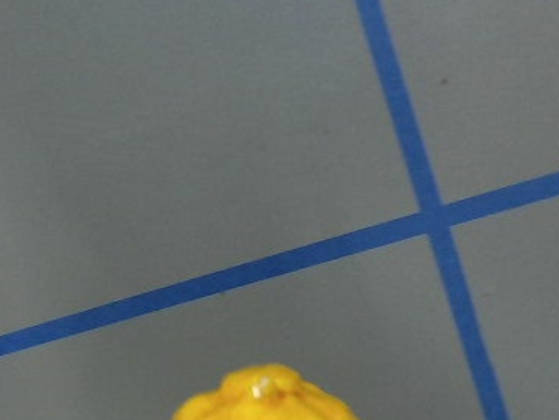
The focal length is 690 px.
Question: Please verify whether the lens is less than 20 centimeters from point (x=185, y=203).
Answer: No.

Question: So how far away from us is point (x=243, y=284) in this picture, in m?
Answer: 0.325 meters.

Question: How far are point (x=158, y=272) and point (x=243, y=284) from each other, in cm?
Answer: 4.2 centimeters.

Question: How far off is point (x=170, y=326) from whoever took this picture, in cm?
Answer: 32.9 centimeters.

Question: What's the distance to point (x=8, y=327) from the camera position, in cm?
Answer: 33.7 centimeters.

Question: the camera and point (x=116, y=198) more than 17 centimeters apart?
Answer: Yes.

